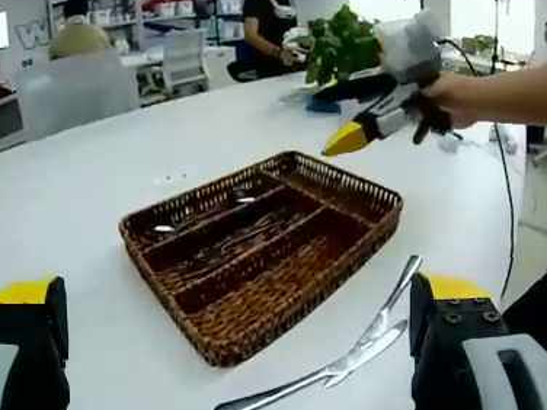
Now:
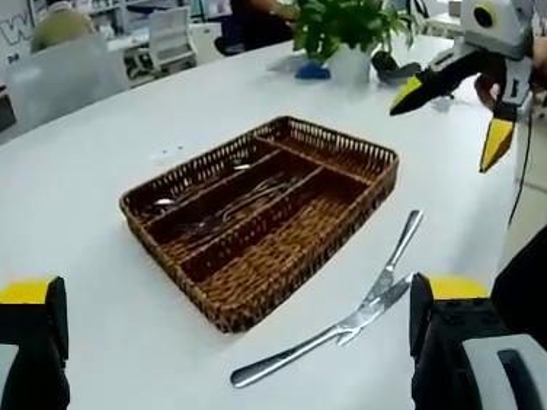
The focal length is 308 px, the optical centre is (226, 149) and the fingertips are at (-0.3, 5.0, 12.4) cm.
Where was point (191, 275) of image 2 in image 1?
[184, 307]
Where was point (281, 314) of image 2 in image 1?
[271, 352]
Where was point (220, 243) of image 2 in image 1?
[216, 277]
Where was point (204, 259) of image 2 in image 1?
[198, 291]
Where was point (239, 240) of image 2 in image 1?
[235, 275]
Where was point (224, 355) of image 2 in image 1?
[211, 387]
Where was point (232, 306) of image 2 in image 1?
[221, 341]
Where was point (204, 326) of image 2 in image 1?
[193, 357]
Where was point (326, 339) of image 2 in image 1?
[313, 380]
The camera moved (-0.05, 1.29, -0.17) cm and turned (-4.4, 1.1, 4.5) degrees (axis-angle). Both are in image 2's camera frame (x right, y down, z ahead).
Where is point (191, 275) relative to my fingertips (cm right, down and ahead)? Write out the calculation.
In image 1: (184, 307)
Lens distortion: too large to triangulate
Depth by eye: about 31.8 cm
Right of the camera: about -3.9 cm
Down from the camera: about 13.9 cm
From the fingertips = (right, down, depth) - fingertips = (-3.9, 13.9, 31.8) - (-0.3, 5.0, 12.4) = (-3.6, 8.9, 19.4) cm
Between the fingers? no
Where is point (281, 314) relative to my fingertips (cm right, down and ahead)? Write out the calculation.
In image 1: (271, 352)
Lens distortion: too large to triangulate
Depth by eye: about 27.7 cm
Right of the camera: about 5.5 cm
Down from the camera: about 16.8 cm
From the fingertips = (right, down, depth) - fingertips = (5.5, 16.8, 27.7) - (-0.3, 5.0, 12.4) = (5.8, 11.8, 15.3) cm
Between the fingers? no
